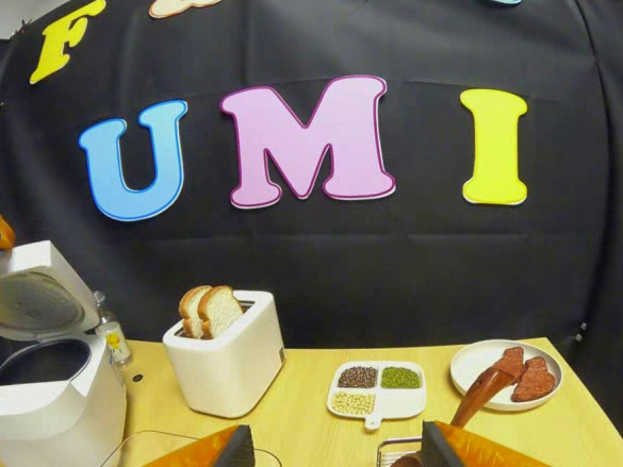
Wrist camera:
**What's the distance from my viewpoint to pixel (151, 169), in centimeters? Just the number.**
74.2

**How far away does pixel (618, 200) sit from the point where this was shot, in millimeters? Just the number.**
635

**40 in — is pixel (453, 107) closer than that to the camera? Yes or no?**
Yes

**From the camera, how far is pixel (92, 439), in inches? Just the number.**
11.4

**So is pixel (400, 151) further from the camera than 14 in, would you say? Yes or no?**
Yes

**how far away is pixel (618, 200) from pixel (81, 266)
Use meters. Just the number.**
1.477

